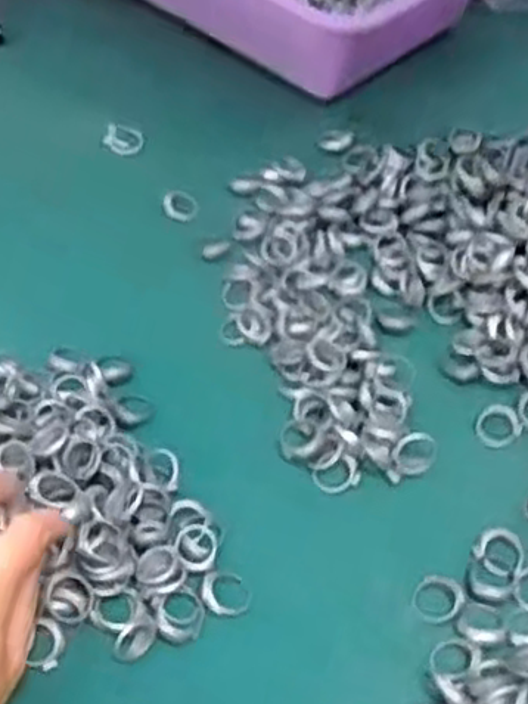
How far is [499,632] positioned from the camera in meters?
0.460

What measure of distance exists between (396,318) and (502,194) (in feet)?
0.382

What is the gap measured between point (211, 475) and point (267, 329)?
4.47 inches

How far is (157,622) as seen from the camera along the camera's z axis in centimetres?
44.4

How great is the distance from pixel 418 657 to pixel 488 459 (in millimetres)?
127

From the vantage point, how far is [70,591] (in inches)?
17.52

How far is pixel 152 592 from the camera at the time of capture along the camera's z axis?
17.89 inches

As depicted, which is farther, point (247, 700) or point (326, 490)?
point (326, 490)

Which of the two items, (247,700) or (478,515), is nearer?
(247,700)

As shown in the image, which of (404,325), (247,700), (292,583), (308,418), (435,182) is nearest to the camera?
(247,700)

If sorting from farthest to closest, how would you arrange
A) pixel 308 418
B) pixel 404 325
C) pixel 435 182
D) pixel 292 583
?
pixel 435 182, pixel 404 325, pixel 308 418, pixel 292 583

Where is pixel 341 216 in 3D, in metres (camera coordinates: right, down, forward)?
(0.048, -0.084, 0.661)

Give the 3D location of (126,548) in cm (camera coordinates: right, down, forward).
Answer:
(-6.5, 9.3, 46.3)

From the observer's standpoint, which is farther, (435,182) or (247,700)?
(435,182)

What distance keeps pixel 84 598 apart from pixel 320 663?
11.2cm

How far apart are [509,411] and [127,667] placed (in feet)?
0.838

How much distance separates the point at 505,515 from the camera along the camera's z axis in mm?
507

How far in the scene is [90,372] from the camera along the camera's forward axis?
555 millimetres

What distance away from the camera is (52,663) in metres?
0.430

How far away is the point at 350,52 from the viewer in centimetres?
75.2

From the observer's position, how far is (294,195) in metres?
0.677

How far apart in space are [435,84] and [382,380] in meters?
0.407

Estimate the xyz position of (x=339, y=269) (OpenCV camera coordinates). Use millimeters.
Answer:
(46, -49, 631)
